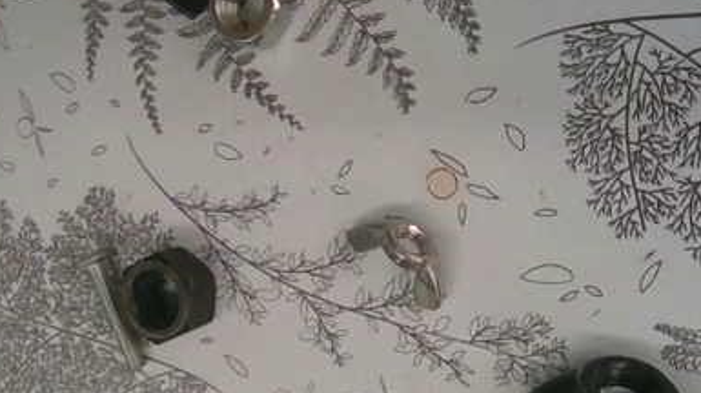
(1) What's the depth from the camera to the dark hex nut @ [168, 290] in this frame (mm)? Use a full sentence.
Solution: The dark hex nut @ [168, 290] has a depth from the camera of 209 mm.
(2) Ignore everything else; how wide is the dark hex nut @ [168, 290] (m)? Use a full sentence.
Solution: The dark hex nut @ [168, 290] has a width of 0.03 m.
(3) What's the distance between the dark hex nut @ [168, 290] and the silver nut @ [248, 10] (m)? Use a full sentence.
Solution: The estimated distance from the silver nut @ [248, 10] to the dark hex nut @ [168, 290] is 0.08 m.
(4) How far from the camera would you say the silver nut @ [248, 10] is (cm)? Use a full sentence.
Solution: The distance between the lens and the silver nut @ [248, 10] is 18 cm.
